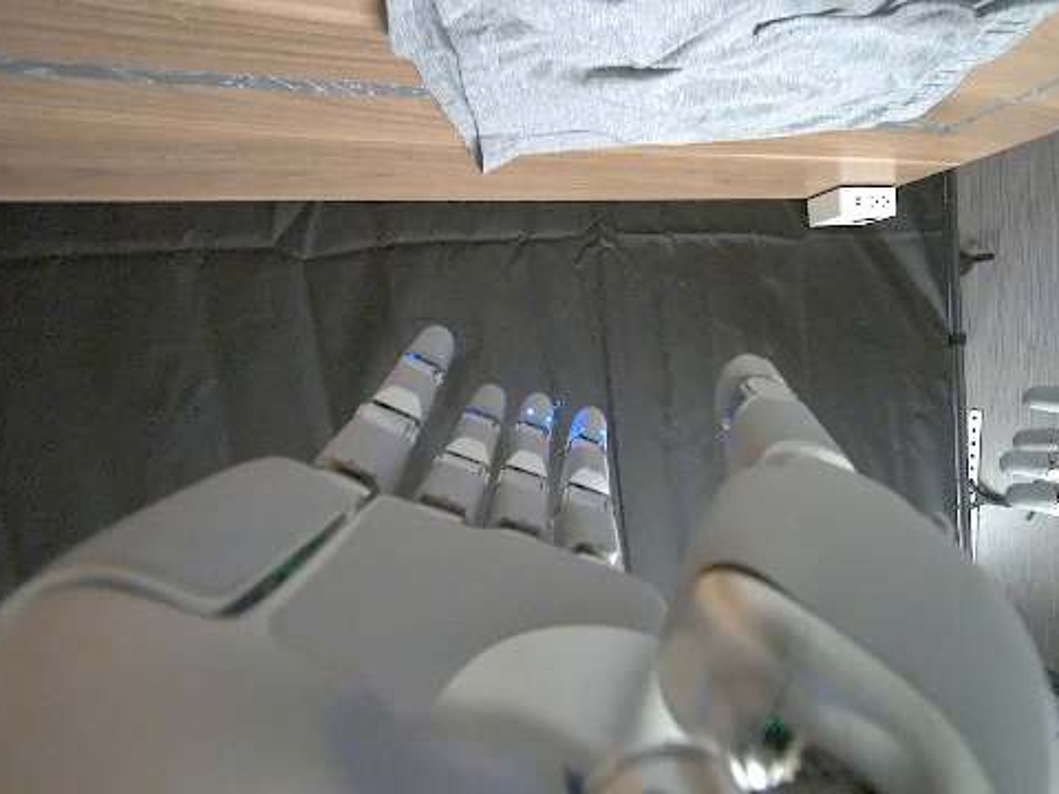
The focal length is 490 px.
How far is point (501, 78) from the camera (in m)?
0.351
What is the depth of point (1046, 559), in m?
1.544
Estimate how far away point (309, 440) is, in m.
0.622
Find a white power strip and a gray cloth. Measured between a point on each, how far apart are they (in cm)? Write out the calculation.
White power strip: pixel (848, 206), depth ≈ 84.7 cm
Gray cloth: pixel (563, 76), depth ≈ 35.6 cm
Gap across the image ≈ 50.5 cm
Depth gap = 84.7 − 35.6 = 49.1 cm
Distance = √(gap across the image² + depth gap²) = √(50.5² + 49.1²) = 70.4 cm
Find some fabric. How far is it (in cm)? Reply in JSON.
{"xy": [122, 345], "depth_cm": 55.6}
